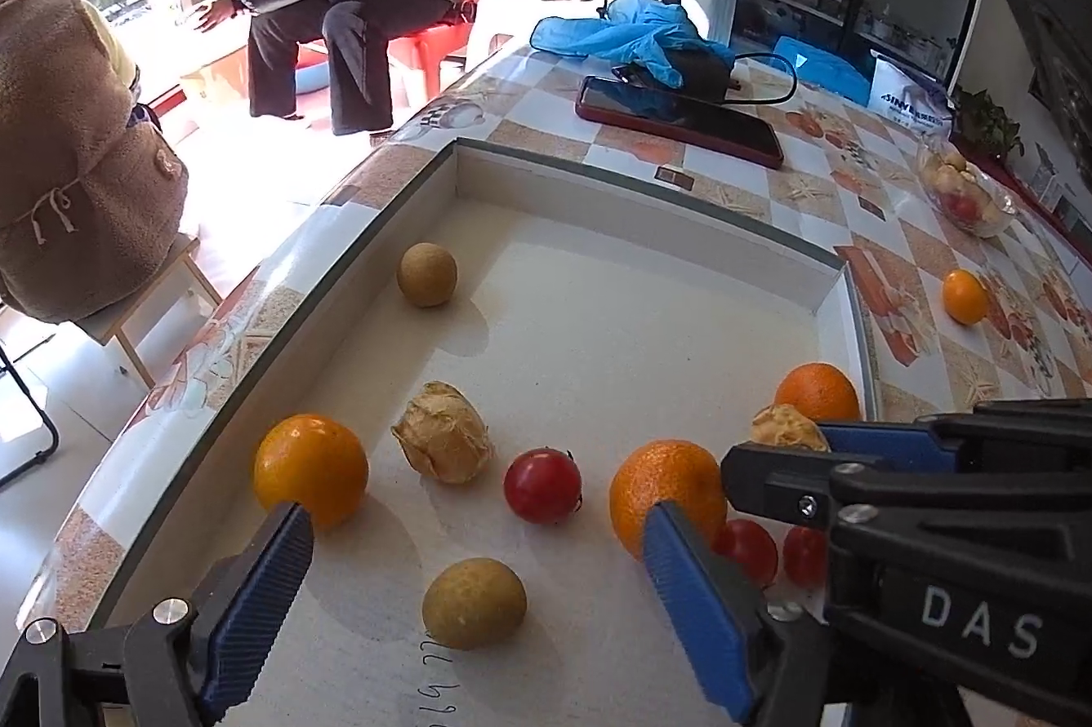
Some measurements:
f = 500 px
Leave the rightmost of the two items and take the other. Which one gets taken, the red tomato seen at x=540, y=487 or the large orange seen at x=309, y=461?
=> the large orange
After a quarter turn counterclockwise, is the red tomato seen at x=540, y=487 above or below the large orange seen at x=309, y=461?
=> above
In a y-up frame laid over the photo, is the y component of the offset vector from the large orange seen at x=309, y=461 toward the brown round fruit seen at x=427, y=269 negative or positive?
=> positive
